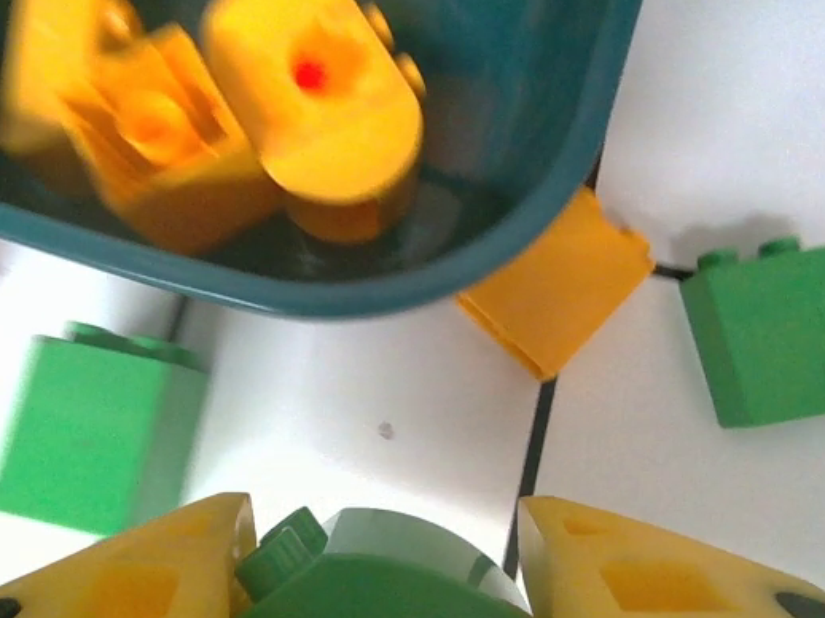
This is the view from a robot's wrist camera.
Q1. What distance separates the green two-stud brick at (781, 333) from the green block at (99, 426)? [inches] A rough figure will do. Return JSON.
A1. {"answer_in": 6}

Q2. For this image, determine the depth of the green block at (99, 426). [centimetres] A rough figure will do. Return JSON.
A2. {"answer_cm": 13}

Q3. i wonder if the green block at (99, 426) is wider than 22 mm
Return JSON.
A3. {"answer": true}

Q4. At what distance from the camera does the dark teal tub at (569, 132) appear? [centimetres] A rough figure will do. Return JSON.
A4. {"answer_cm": 11}

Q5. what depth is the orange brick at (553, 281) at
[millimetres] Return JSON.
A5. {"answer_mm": 150}

